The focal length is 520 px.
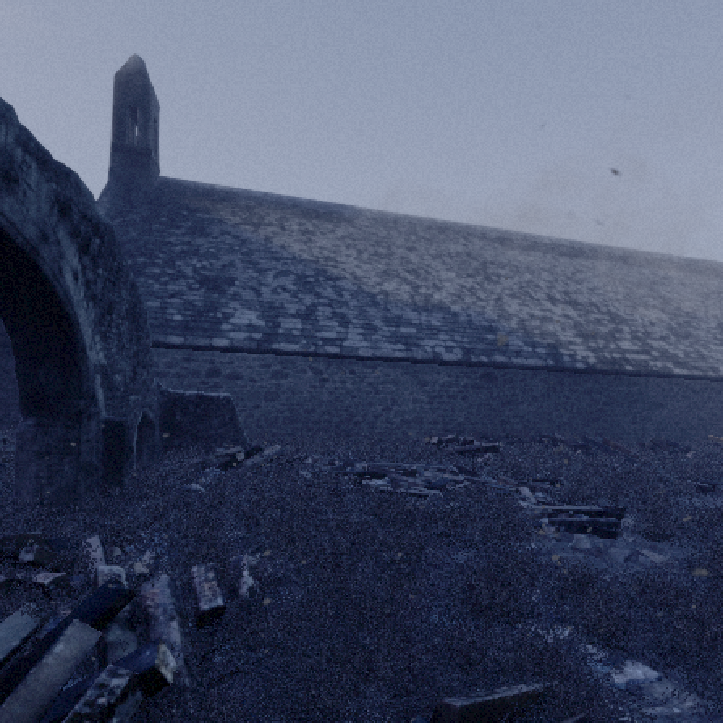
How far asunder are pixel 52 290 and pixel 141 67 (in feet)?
56.2

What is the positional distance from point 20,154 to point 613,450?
1405cm

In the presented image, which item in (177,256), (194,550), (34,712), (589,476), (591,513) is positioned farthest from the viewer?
(177,256)

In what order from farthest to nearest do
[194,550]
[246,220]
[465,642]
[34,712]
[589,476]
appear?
1. [246,220]
2. [589,476]
3. [194,550]
4. [465,642]
5. [34,712]

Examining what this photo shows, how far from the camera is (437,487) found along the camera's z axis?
30.5 feet

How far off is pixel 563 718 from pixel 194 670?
8.29ft

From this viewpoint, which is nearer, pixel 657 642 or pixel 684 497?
pixel 657 642

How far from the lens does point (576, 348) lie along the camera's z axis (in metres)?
17.8

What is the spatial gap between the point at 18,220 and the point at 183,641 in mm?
4568

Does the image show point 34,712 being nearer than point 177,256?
Yes

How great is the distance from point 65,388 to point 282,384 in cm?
784

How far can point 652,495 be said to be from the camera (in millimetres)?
9210

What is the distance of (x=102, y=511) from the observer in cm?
769

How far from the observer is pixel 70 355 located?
747cm

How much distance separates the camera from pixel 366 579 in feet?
16.3

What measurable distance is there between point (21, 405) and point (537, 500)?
27.1 ft

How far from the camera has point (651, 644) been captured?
13.7 ft

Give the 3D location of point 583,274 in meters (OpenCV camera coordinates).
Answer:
(9.91, -3.83, 22.44)

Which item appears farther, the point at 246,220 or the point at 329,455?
the point at 246,220

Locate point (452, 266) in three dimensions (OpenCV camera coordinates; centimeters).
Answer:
(363, -368, 2035)

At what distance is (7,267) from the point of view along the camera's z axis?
247 inches

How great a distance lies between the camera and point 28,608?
4294mm

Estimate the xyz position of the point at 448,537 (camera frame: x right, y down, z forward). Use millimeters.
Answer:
(1241, 2485, 7001)
